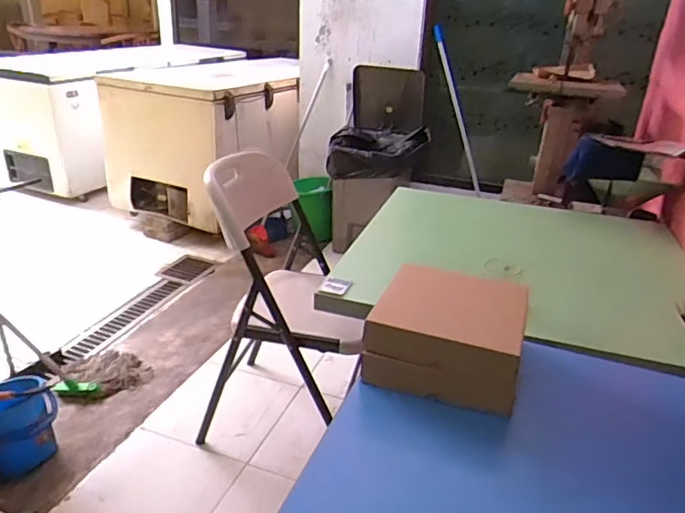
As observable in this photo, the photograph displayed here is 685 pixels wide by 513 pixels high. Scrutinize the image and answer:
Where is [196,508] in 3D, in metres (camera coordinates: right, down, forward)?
(-0.411, 0.706, 1.504)

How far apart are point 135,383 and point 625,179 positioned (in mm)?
1856

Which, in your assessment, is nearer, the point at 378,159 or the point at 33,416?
the point at 33,416

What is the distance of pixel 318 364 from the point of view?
2225mm

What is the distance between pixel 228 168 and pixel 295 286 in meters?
0.454

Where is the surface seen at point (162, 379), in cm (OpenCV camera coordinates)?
(-70.0, 47.8, 208.1)

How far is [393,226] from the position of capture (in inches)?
74.59

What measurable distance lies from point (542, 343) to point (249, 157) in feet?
3.482

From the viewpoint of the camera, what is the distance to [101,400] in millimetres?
2011

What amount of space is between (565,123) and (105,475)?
6.596 ft

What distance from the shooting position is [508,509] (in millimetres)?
744

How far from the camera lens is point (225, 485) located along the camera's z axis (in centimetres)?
157.4

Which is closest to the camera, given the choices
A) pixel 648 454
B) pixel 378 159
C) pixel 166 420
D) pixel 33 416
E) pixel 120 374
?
pixel 648 454

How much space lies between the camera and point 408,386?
0.822 metres

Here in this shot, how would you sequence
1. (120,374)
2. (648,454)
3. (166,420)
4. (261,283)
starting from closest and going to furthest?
(648,454)
(261,283)
(166,420)
(120,374)

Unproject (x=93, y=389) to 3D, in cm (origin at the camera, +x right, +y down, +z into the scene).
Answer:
(-94.9, 50.7, 204.6)

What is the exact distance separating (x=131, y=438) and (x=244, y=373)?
0.441 metres

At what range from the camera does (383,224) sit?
1894mm

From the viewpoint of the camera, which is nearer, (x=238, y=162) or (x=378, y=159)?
(x=238, y=162)

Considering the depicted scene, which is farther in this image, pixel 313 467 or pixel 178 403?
pixel 178 403

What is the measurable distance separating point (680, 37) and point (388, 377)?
5.881 ft

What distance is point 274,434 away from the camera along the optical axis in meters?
1.843

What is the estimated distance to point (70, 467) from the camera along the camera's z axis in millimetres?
1645
